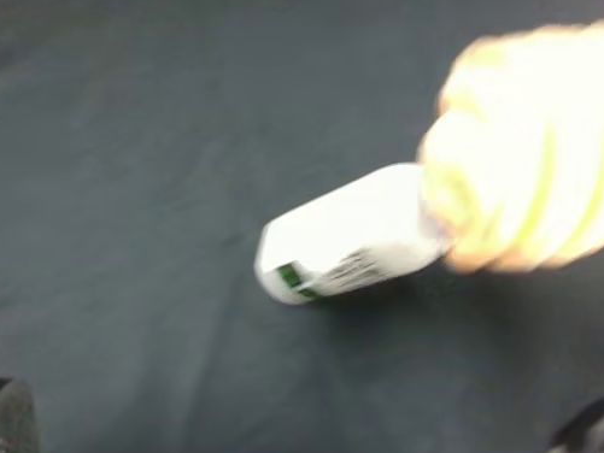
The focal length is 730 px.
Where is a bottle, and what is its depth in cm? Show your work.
Pixel: (350, 240)
Edges: (327, 194), (363, 287)
Size in the image = sqrt((363 - 327)**2 + (287 - 194)**2) = 100 px
Real size ~ 5.0 cm
Depth = focal length * real size / size in the image = 730 * 5.0 / 100 = 36.5 cm
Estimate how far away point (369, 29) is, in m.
0.58
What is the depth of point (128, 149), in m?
0.42
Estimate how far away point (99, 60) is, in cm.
42.3
